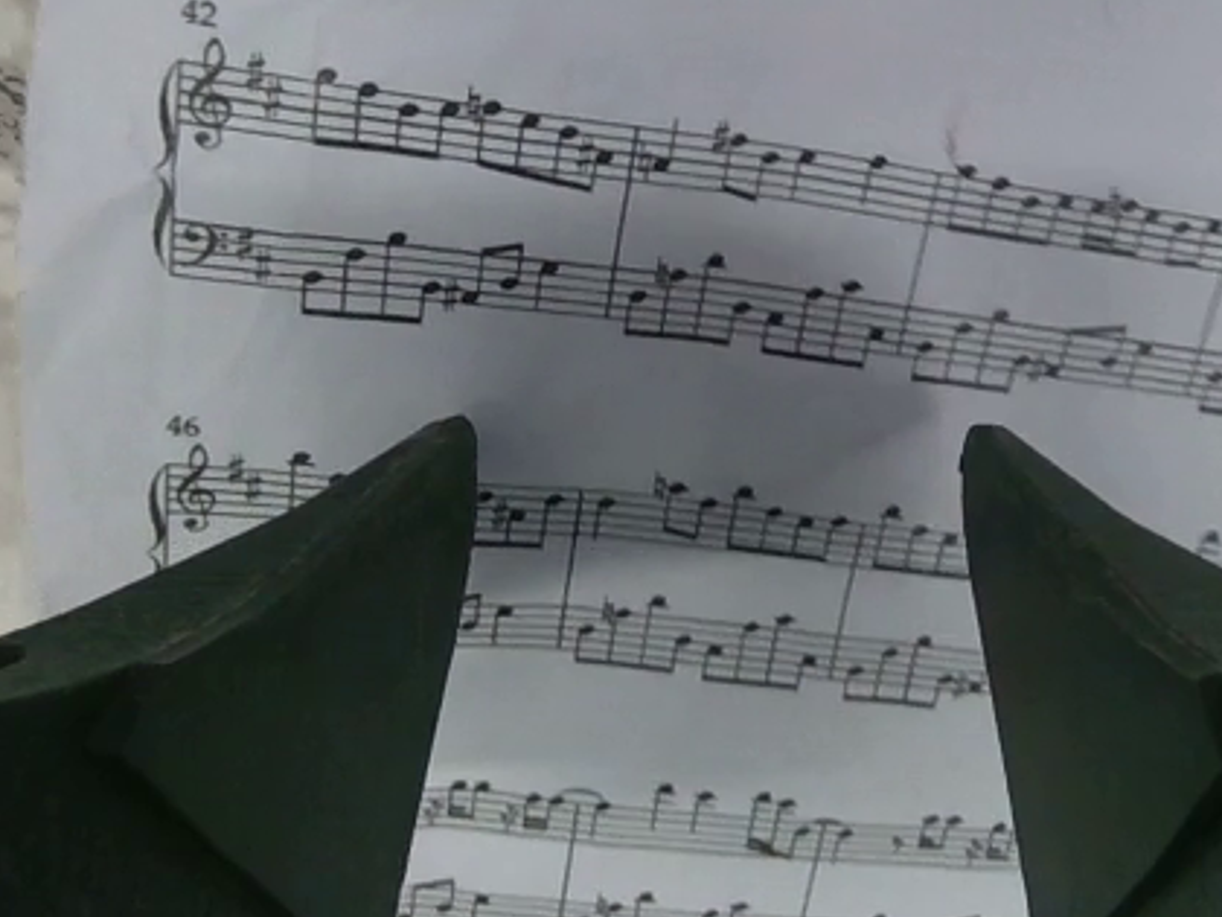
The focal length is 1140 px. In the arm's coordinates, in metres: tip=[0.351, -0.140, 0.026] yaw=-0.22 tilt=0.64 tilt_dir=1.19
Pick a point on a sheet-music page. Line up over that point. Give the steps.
Sheet-music page: at (731, 176)
Spot straight below the gripper: (711, 422)
Offset right in the picture ≈ 0.003 m
Offset up in the picture ≈ 0.034 m
Picture right, in the arm's axes = (cos(yaw), sin(yaw)) = (cos(-0.22), sin(-0.22)) = (0.976, -0.218)
Picture up, in the arm's axes = (-sin(yaw), cos(yaw)) = (0.218, 0.976)
Move = offset right * picture right + offset up * picture up = 0.003 * (0.976, -0.218) + 0.034 * (0.218, 0.976) = (0.010, 0.033) m
New position = tip + move = (0.351, -0.140) + (0.010, 0.033) = (0.361, -0.107) m
Length of the move = sqrt(0.010^2 + 0.033^2) = 0.034 m
Already lined up (within 0.02 m)? 0.034 >= 0.02, so no
